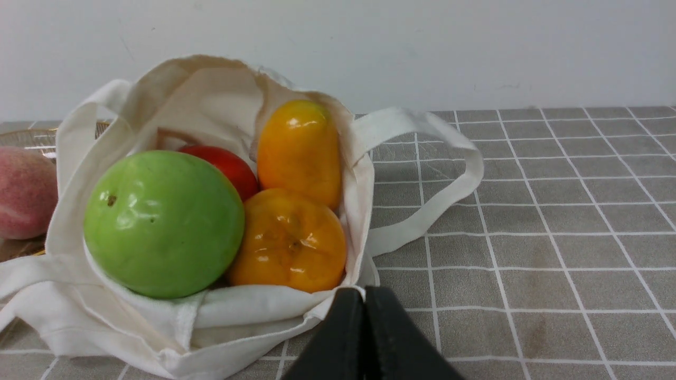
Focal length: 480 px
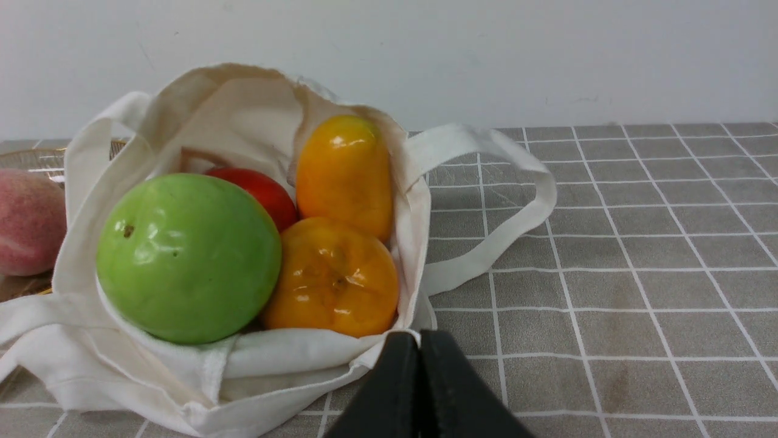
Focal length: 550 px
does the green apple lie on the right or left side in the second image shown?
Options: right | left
left
